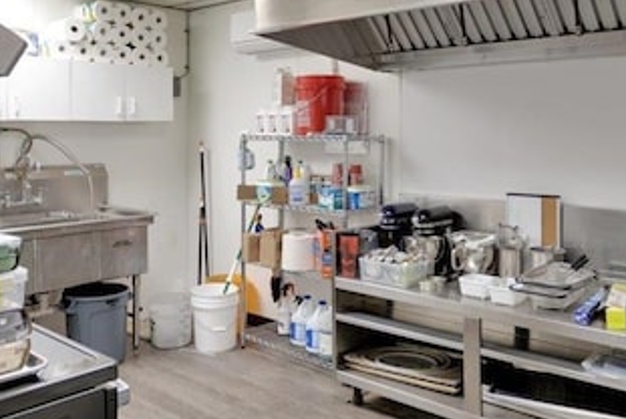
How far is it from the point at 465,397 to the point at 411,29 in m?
1.85

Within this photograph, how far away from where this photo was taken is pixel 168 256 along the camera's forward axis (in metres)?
5.26

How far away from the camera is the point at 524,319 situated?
2719 mm

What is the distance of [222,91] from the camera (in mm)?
4932

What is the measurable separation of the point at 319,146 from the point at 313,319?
3.71ft

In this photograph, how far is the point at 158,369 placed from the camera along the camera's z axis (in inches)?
163

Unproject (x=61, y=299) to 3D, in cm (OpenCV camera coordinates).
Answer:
(-163, 57, 431)

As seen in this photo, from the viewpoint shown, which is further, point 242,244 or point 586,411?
point 242,244

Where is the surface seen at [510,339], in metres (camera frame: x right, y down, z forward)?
(0.92, 0.60, 3.01)

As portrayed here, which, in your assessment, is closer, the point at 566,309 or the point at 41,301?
the point at 566,309

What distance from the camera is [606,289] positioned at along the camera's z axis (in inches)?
112

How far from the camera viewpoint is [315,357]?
4.09 m

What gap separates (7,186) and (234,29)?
184cm

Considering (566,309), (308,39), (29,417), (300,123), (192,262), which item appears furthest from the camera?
(192,262)

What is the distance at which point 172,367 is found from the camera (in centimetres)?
417

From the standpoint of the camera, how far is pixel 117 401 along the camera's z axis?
1.67 metres

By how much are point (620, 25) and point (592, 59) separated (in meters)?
0.27

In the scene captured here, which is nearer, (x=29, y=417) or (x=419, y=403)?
(x=29, y=417)

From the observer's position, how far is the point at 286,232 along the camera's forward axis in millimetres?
4186

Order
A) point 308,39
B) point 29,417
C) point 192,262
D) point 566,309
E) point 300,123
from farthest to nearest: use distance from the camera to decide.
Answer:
point 192,262, point 300,123, point 308,39, point 566,309, point 29,417

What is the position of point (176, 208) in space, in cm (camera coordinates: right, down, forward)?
(-110, -2, 528)

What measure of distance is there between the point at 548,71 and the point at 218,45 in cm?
267

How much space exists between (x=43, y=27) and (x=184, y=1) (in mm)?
997
